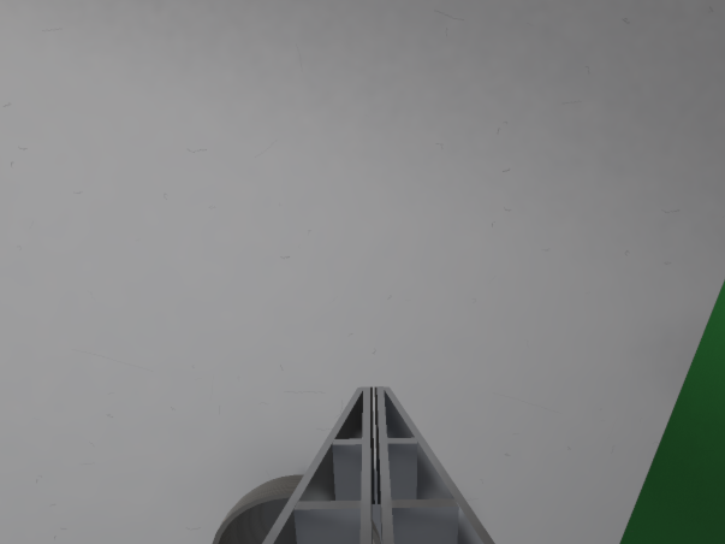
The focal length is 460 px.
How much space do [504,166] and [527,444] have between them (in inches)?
6.42

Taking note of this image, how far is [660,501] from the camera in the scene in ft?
4.86

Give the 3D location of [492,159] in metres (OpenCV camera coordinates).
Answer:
(0.062, -0.053, 0.217)

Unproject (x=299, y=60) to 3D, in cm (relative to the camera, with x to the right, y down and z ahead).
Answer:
(-2.8, -9.4, 20.3)

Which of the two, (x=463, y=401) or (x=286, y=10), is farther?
(x=463, y=401)

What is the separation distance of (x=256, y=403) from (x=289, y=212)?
11.2 cm

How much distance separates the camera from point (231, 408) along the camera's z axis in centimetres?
26.0

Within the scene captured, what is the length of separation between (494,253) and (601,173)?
62 mm

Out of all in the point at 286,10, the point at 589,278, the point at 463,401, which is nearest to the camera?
the point at 286,10

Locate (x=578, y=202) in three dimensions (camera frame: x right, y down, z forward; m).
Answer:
(0.106, -0.034, 0.223)

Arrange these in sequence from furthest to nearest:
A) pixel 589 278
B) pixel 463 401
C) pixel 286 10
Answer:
1. pixel 463 401
2. pixel 589 278
3. pixel 286 10

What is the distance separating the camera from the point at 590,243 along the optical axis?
230mm

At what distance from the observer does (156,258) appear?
0.23 metres

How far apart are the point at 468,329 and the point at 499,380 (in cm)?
3.8

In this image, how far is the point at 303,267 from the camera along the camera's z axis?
0.766ft

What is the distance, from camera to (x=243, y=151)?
0.21 meters

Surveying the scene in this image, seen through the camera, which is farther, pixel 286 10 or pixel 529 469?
pixel 529 469

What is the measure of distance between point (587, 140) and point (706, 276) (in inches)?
3.91

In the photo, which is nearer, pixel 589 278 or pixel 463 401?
pixel 589 278

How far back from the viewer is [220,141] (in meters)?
0.21

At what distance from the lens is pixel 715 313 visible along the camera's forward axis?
4.166 feet

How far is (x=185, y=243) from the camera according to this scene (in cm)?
22.9

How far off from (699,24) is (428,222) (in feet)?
0.47
